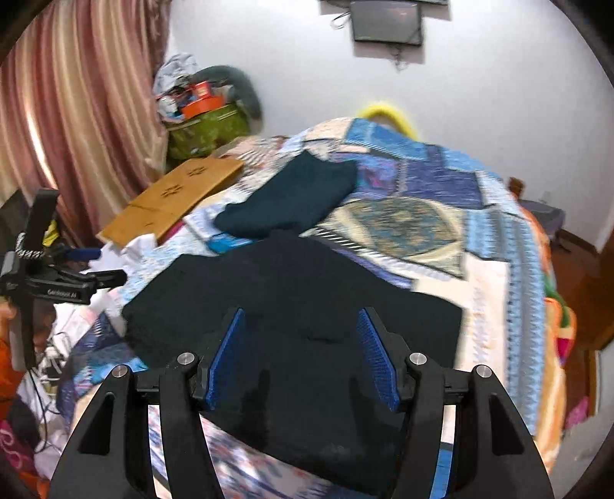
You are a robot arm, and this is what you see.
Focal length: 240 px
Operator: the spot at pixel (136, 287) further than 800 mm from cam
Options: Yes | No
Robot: No
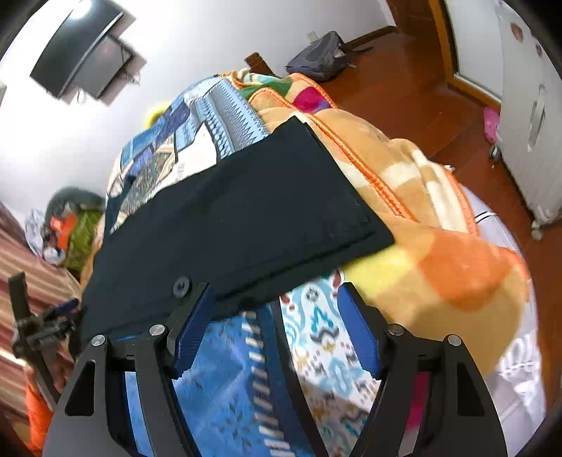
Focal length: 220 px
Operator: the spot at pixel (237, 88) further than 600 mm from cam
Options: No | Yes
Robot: No
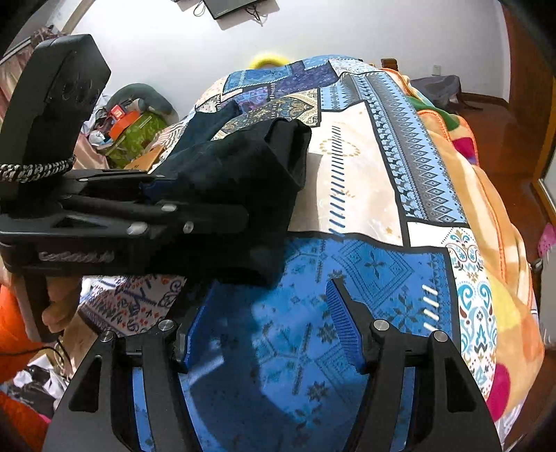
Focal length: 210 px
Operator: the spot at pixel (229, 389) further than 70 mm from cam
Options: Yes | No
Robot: Yes
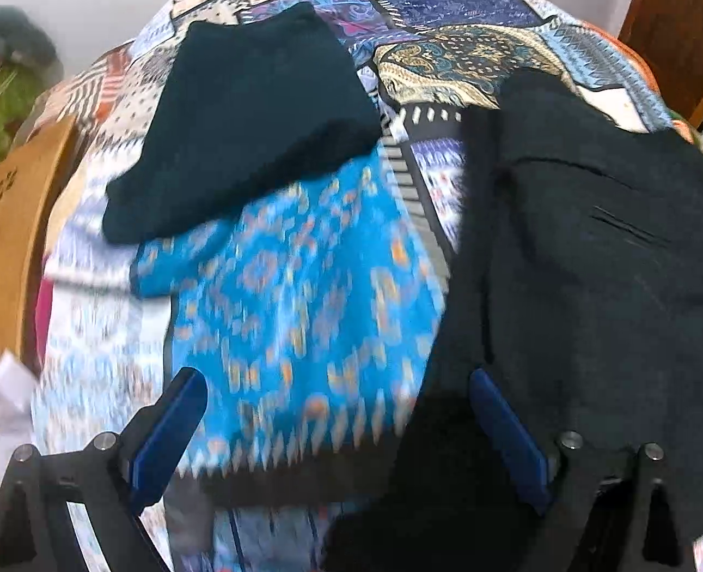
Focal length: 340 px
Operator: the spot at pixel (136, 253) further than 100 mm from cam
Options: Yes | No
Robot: Yes
